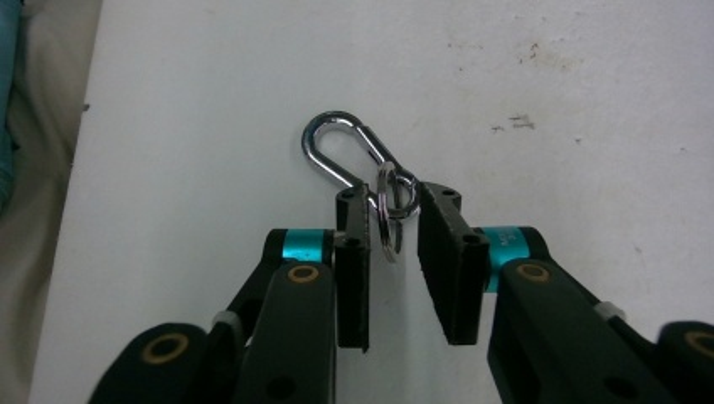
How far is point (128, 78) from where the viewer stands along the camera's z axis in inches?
5.47

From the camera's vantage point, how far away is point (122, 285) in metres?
0.116

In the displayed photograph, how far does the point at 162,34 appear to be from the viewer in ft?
0.476

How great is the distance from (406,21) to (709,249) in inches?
5.32

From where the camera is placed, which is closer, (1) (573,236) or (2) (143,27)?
(1) (573,236)

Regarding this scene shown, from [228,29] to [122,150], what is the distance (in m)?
0.062

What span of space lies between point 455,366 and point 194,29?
0.512 feet

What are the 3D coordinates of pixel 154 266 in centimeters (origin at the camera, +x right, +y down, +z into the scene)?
(-6.6, 2.1, 11.8)

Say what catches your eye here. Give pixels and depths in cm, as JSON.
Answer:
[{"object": "carabiner", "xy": [341, 152], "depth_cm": 13.1}]

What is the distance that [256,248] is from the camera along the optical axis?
0.120 m

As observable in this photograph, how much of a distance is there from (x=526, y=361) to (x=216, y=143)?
116 mm

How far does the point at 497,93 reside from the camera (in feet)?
0.454

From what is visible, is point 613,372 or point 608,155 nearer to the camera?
point 613,372

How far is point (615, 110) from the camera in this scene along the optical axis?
0.137 meters

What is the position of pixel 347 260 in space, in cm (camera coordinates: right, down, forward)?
(-0.2, 1.1, 7.1)

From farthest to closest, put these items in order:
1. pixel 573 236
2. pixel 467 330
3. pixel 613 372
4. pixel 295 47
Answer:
pixel 295 47 → pixel 573 236 → pixel 467 330 → pixel 613 372

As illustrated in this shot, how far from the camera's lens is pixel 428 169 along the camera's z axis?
129 millimetres

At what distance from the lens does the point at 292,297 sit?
0.203 feet
